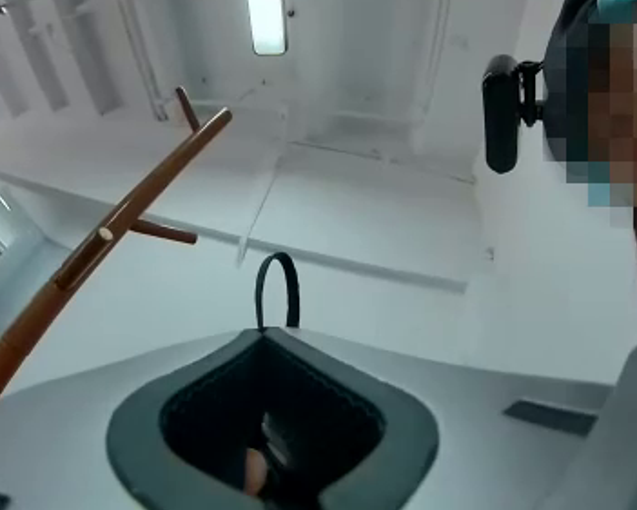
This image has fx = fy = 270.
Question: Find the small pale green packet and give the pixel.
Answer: I can't answer that: there isn't a small pale green packet in the photo.

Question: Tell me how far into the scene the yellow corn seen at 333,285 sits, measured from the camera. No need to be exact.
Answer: I can't answer that: there isn't a yellow corn in the photo.

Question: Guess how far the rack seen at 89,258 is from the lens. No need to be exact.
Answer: Approximately 20 cm.

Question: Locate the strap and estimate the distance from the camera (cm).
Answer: 274,285, 147 cm

